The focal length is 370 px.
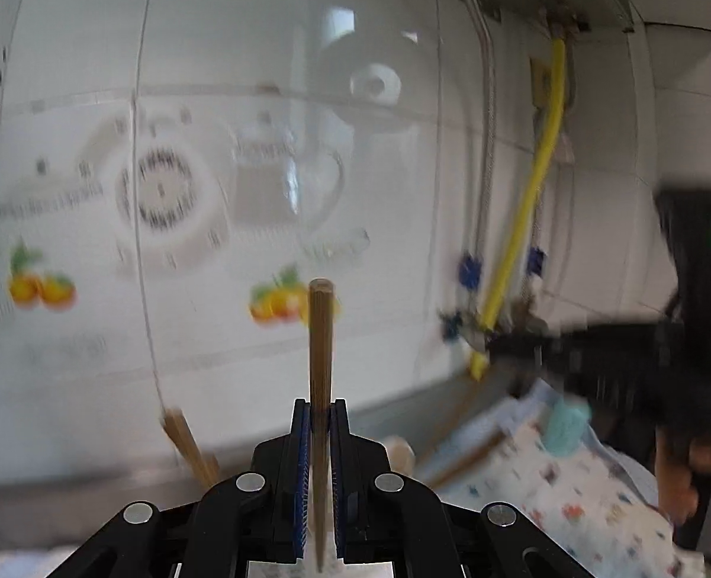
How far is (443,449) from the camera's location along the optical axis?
53.4 centimetres

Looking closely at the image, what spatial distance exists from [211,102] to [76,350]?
0.247 metres

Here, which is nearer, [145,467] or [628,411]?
[628,411]

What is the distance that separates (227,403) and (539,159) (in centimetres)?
47.6

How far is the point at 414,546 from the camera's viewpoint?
2.24 inches

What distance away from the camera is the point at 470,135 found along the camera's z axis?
439 millimetres

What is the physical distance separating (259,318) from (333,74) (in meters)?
0.255

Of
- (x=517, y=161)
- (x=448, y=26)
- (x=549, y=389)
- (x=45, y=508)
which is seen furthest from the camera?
(x=549, y=389)

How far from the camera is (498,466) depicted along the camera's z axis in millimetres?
492

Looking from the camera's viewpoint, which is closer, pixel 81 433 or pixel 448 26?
pixel 81 433

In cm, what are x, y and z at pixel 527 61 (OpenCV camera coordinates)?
(29.3, -38.2, 47.3)

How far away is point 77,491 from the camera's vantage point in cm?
24.5

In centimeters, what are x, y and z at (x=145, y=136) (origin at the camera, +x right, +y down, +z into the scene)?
(-16.6, -12.8, 24.2)

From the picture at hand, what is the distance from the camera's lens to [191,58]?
242 millimetres

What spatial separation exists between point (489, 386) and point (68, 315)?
0.609 metres

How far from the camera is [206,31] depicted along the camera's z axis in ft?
0.787

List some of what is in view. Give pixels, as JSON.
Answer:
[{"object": "light wooden chopstick", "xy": [321, 338]}]

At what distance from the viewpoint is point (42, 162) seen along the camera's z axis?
0.645ft
